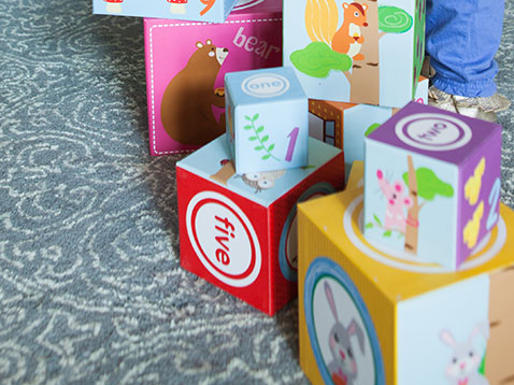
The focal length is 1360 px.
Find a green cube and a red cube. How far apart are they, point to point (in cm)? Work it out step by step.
Green cube: at (356, 17), depth ≈ 117.0 cm
Red cube: at (247, 219), depth ≈ 104.4 cm
Offset in the image plane ≈ 17.8 cm
Depth offset = 117.0 - 104.4 = 12.6 cm
Straight-line distance = sqrt(offset in the image plane^2 + depth offset^2) = sqrt(17.8^2 + 12.6^2) = 21.8 cm
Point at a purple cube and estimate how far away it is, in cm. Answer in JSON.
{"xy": [432, 184], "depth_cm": 92.6}
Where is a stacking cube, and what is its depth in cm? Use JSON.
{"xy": [206, 65], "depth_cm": 127.9}
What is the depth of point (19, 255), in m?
1.132
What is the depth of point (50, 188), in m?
1.228
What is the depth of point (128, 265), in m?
1.122
